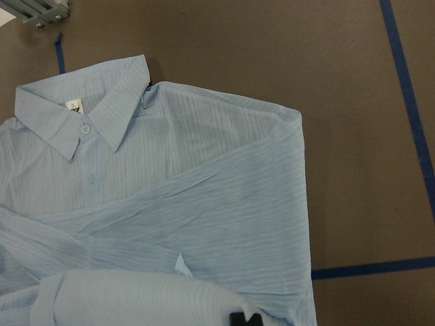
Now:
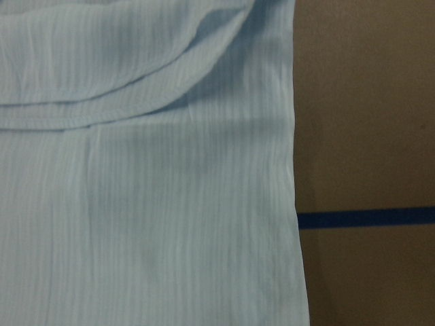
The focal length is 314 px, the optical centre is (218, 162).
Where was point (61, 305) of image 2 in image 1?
out of view
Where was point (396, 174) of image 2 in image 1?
[384, 239]
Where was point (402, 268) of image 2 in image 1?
[395, 297]
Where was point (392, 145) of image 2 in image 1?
[380, 222]
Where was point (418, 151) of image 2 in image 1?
[396, 225]
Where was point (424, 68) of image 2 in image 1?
[394, 173]
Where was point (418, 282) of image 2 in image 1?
[406, 305]
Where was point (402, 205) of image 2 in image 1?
[390, 258]
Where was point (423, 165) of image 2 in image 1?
[400, 233]
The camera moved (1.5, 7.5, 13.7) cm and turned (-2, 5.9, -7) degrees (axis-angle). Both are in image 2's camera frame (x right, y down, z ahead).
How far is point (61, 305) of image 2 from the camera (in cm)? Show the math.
Match in image 1: out of view, so can't triangulate
Depth ≈ 20.8 cm
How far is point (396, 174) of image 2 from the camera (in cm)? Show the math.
Match in image 1: (384, 239)
Lens distortion: small
Corrected for the turn = (384, 239) rotated by (2, -5.9, 7) degrees = (334, 241)
Parallax in y = 241 − 174 = 67 px
Pixels from centre = 241 − 162 = 79 px
Depth = (focal length × move down − pixels from centre × move ahead) ÷ parallax = (314 × 7.5 − 79 × 13.7) ÷ 67 = (2355 − 1082.3) ÷ 67 = 1272.7 ÷ 67 = 19.0 cm
